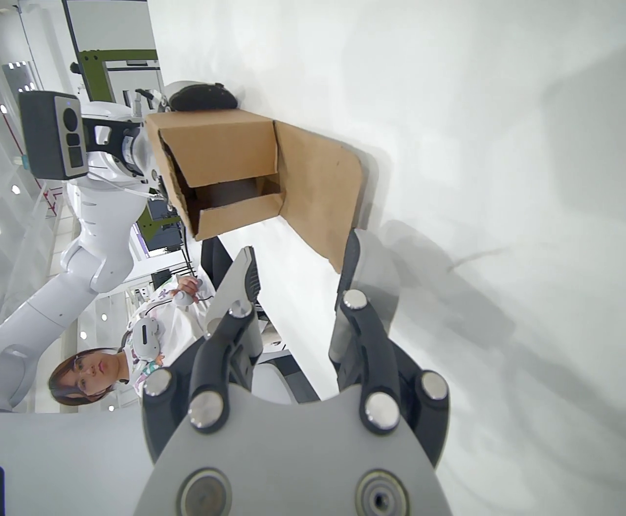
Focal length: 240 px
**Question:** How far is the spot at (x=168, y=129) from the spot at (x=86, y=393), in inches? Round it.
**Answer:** 41 inches or so.

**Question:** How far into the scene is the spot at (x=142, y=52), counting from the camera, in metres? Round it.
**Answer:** That's 0.64 metres.

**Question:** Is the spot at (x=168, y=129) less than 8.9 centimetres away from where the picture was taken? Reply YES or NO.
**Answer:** NO

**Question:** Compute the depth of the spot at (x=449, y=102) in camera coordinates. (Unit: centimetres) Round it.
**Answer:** I'd estimate 7 centimetres.

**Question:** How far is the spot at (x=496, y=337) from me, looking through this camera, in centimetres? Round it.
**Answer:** Maybe 9 centimetres.

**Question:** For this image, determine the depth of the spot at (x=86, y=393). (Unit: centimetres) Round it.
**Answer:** I'd estimate 70 centimetres.

